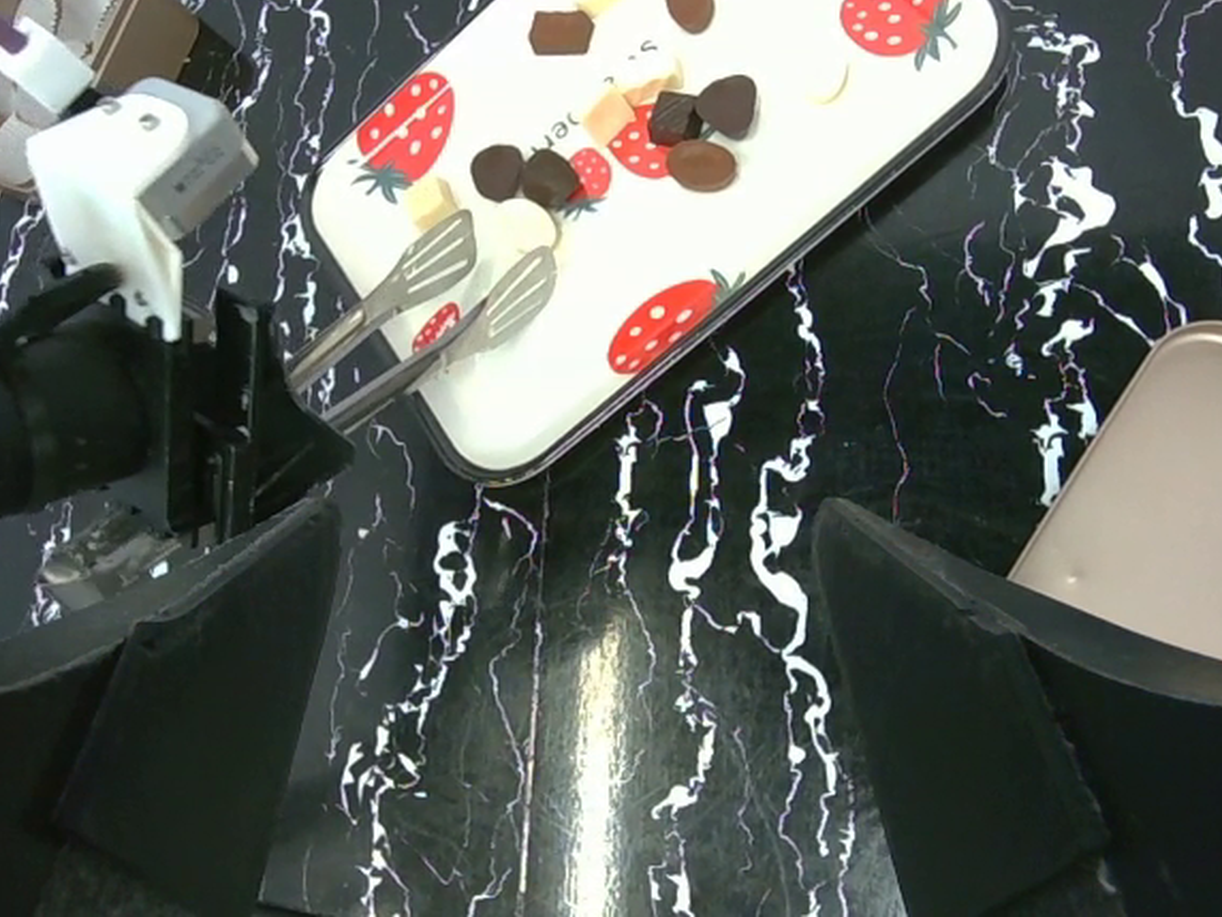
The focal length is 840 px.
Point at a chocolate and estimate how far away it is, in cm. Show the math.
Pixel: (496, 169)
Edges: (496, 146), (496, 201)
Span in the image = 201 - 146 = 55 px
True span ≈ 3.2 cm
Distance = focal length * true span / span in the image = 840 * 3.2 / 55 = 48.9 cm
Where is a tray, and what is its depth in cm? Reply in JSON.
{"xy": [667, 255], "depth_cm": 43.9}
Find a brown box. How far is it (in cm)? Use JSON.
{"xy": [150, 39], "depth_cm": 60.5}
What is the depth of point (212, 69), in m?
0.621
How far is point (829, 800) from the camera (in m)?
0.353
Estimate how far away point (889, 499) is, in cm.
37.3
